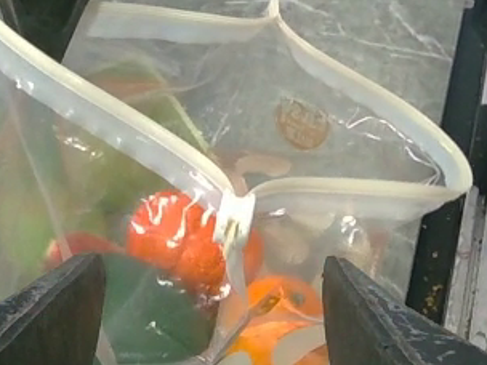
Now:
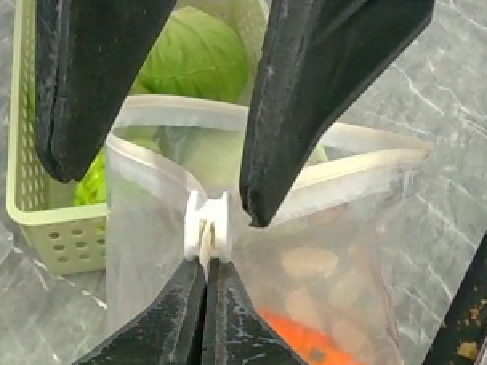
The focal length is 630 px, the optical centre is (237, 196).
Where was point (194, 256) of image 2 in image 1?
moved
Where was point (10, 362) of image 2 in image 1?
out of view
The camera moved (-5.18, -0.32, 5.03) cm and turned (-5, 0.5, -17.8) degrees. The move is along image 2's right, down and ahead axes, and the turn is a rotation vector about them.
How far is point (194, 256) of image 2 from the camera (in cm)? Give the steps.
In image 1: it moved, so can't triangulate
Depth by eye ≈ 13.6 cm
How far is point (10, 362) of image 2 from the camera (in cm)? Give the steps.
In image 1: out of view, so can't triangulate
Depth by eye ≈ 41.5 cm
